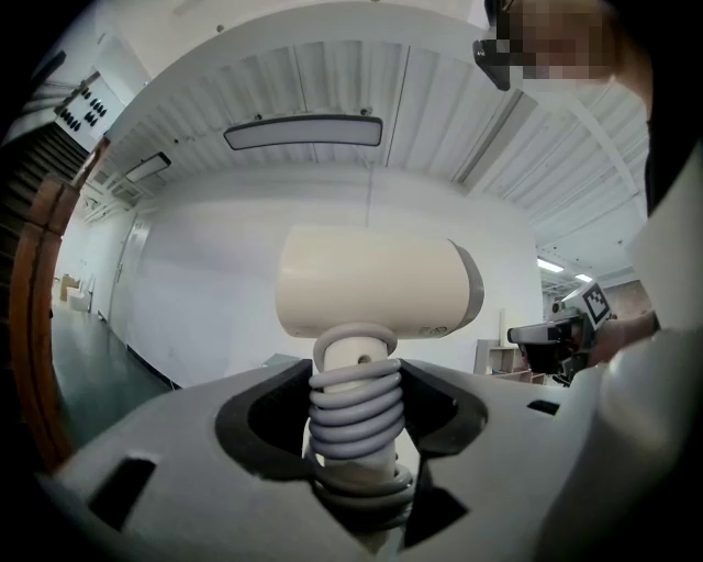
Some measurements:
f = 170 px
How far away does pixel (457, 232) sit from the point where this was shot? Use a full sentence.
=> From the lens, pixel (457, 232) is about 1.35m away.
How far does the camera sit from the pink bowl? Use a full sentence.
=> I can't tell, because I don't see any pink bowl.
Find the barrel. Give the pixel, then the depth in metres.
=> (374, 288), 0.09m
